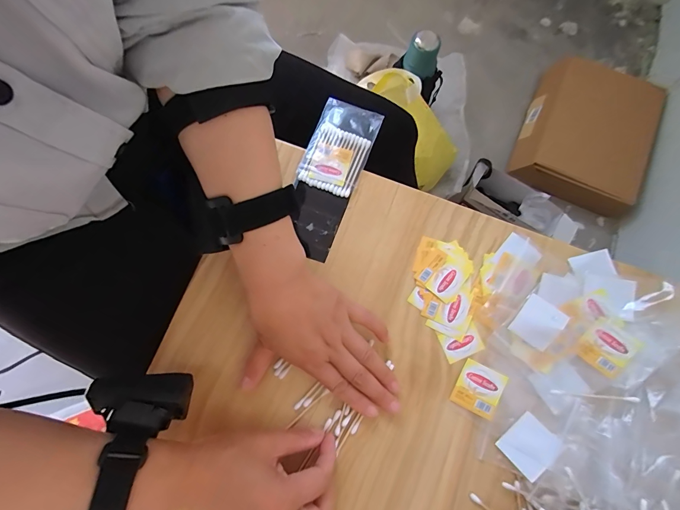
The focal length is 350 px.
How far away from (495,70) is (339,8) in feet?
1.82

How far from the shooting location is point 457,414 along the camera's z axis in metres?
0.33

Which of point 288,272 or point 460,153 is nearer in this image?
point 288,272

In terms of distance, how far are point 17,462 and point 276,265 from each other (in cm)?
19.8

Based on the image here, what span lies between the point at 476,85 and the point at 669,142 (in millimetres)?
572

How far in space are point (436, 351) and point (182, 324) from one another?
0.817 feet

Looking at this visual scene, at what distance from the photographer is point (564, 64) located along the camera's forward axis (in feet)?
3.45

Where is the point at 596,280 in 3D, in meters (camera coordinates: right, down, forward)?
(0.252, 0.025, 0.345)

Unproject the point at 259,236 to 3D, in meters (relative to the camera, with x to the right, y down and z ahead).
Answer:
(-0.060, -0.013, 0.258)

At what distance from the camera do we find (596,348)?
330 mm

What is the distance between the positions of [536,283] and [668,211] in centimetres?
114.4

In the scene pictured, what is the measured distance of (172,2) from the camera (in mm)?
200

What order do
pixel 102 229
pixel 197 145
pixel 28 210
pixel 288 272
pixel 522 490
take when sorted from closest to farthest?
pixel 28 210, pixel 197 145, pixel 288 272, pixel 522 490, pixel 102 229

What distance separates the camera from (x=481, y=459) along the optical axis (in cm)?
32.1

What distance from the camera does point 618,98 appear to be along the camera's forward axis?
3.386 feet

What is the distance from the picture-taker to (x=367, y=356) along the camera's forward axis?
31.5cm

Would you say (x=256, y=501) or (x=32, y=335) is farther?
(x=32, y=335)

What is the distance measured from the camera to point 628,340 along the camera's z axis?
1.068 ft

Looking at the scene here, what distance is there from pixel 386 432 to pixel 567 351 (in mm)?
190

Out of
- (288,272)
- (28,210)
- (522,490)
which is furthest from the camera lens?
(522,490)

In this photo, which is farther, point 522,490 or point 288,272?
point 522,490

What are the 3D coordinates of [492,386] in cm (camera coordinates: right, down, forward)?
(14.2, 12.3, 32.7)

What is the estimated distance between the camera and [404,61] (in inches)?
31.80
